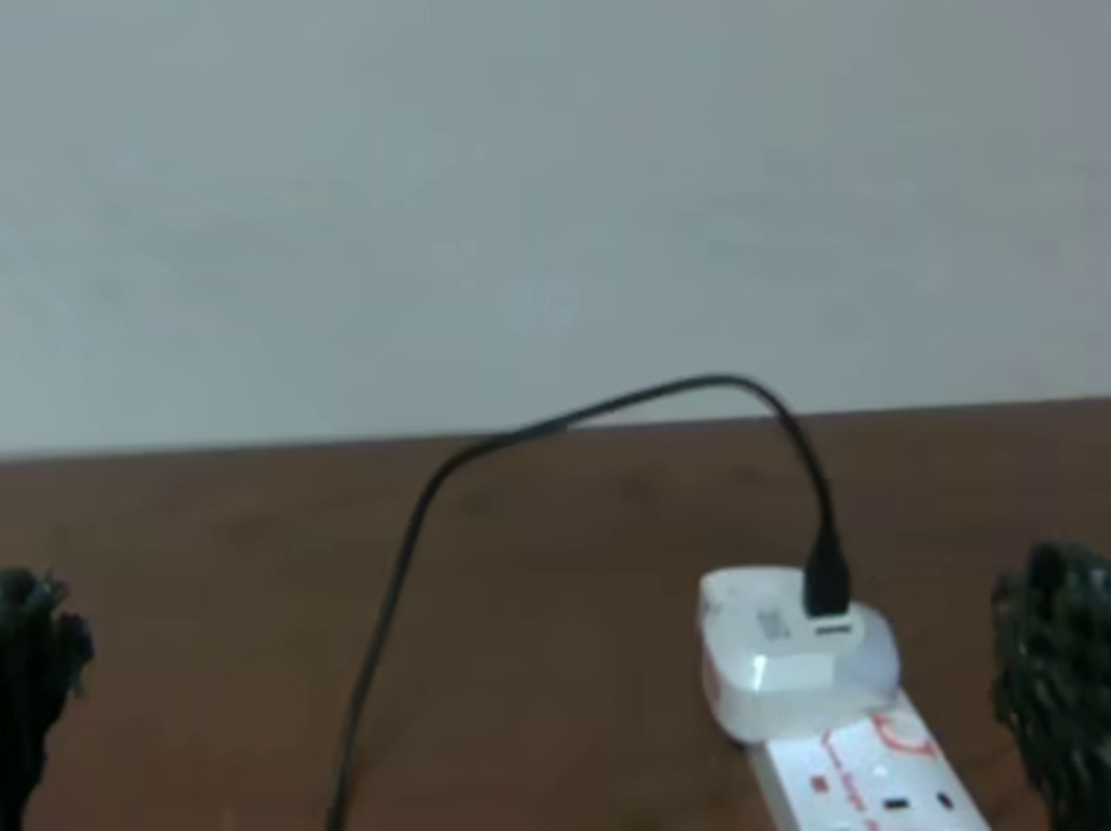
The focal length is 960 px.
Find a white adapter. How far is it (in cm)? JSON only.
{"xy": [797, 670], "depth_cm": 33.7}
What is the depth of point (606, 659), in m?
0.425
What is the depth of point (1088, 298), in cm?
64.8
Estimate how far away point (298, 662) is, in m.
0.436
